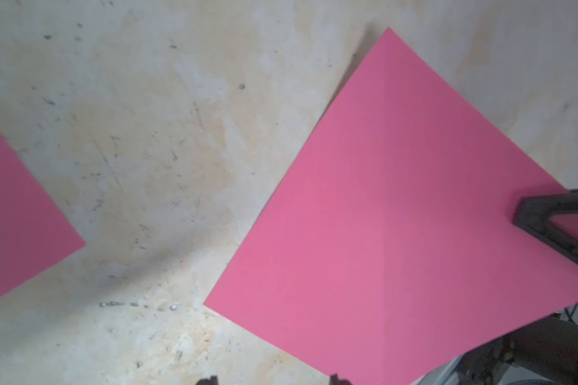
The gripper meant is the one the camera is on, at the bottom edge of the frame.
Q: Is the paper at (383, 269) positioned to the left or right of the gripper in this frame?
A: right
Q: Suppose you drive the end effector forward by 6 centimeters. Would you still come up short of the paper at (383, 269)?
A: Yep.
